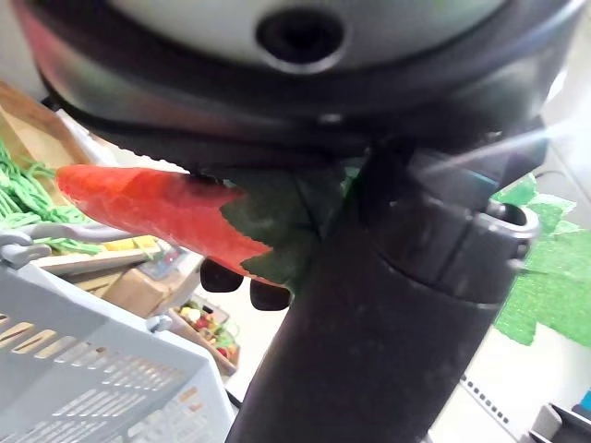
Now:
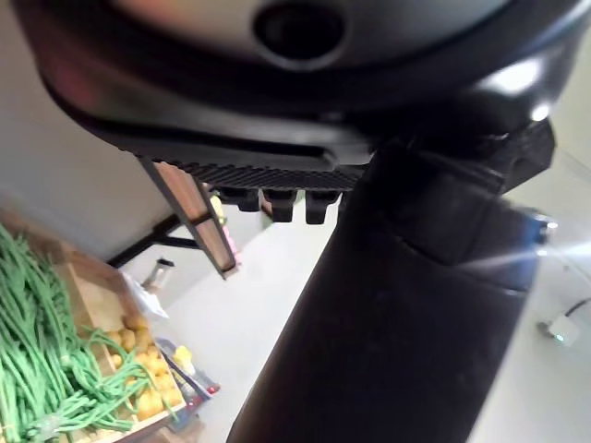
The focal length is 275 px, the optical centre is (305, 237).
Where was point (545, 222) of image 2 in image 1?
moved
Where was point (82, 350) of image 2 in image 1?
[24, 176]
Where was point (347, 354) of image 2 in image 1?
moved
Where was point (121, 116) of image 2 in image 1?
on the gripper
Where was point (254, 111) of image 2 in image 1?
moved
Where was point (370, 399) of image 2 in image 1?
moved
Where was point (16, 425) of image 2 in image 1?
out of view
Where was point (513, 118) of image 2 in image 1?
on the gripper
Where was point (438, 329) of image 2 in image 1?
moved
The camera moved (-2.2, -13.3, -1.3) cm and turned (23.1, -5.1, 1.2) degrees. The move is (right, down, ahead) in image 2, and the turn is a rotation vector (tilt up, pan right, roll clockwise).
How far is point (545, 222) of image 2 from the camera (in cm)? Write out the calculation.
Match in image 1: it moved, so can't triangulate
Depth by eye ≈ 5.0 cm
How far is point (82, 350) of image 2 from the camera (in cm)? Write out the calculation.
Match in image 1: (24, 176)
Lens distortion: small
Corrected for the turn = (24, 176) rotated by (-23.1, 5.1, -1.2) degrees = (70, 294)
Parallax in y = 294 - 350 = -56 px
Pixels from centre = 294 - 237 = 57 px
Depth = (focal length × move down - pixels from centre × move ahead) / parallax = (275 × (-13.3) - 57 × (-1.3)) / (-56) = (-3657.5 - (-74.1)) / (-56) = -3583.4 / (-56) = 64.0 cm
